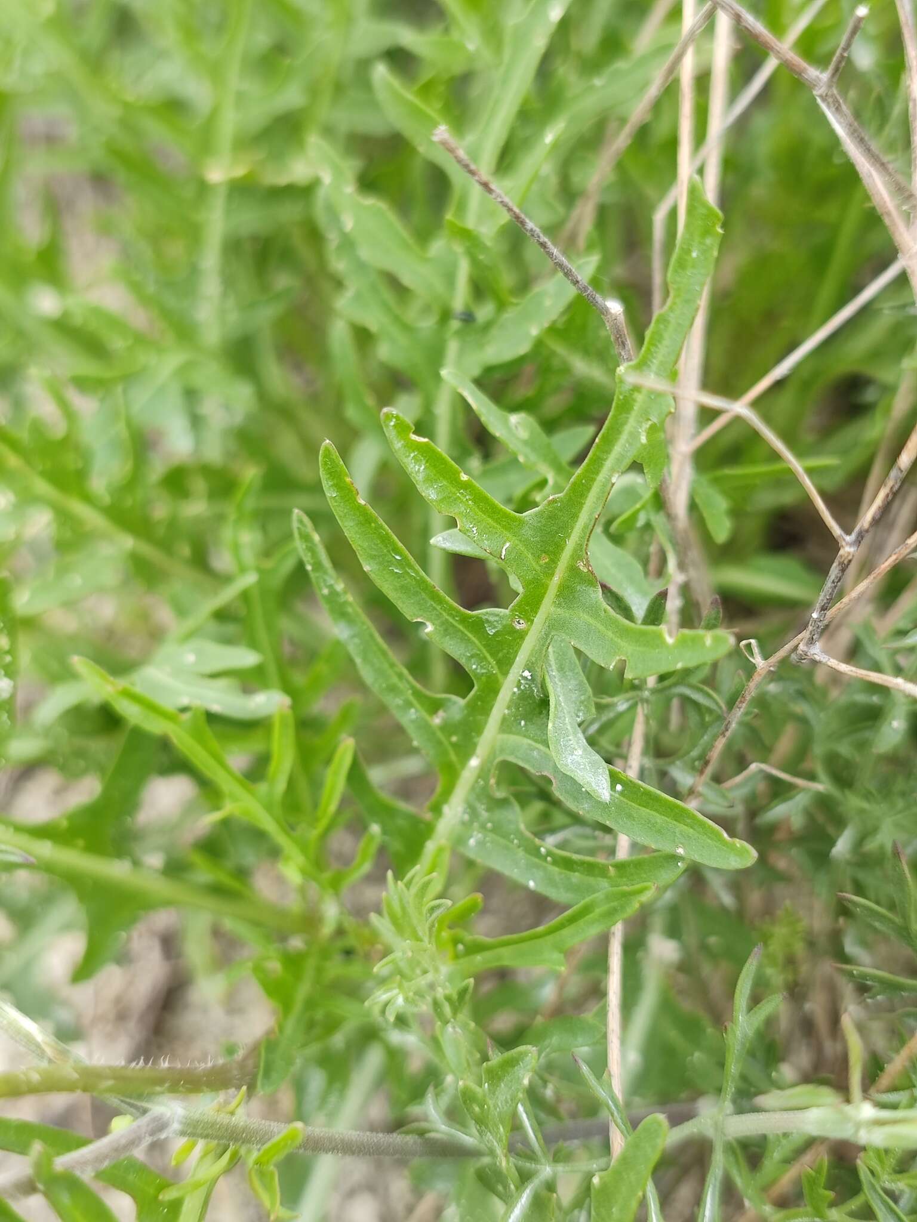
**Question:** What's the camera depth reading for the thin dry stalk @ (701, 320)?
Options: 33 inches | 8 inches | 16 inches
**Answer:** 8 inches

